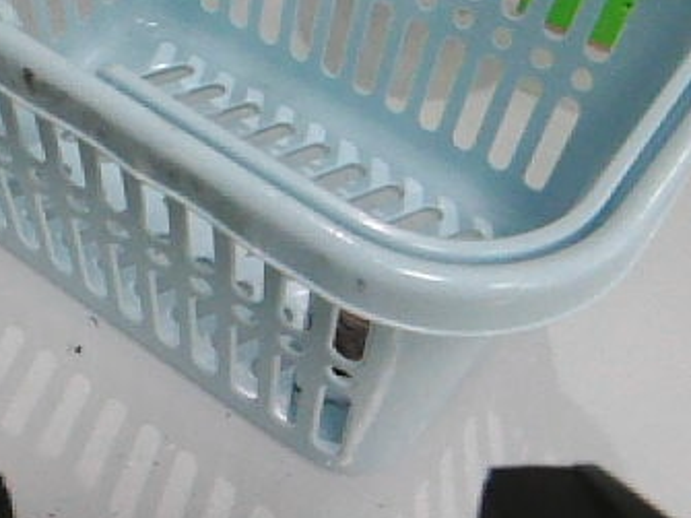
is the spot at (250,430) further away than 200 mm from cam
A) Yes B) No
A) Yes
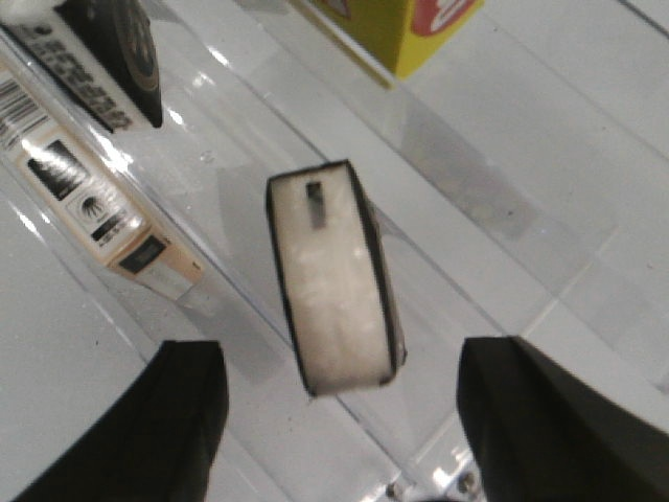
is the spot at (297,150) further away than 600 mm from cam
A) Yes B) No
B) No
